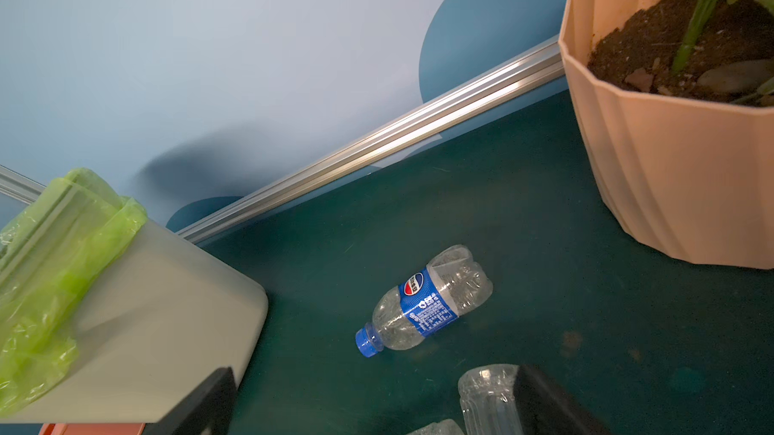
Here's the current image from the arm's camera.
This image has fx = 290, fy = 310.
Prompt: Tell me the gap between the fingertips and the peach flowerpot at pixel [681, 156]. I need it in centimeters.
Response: 18.8

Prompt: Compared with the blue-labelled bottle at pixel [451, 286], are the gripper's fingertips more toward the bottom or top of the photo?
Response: Bottom

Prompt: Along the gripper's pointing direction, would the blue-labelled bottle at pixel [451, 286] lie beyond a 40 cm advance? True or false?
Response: False

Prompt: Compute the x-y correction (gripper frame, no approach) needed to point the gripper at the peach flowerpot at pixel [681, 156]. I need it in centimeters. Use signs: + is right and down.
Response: (16.3, -4.6)

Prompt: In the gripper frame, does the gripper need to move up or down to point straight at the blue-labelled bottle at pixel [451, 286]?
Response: down

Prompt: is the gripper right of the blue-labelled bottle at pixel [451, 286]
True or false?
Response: False

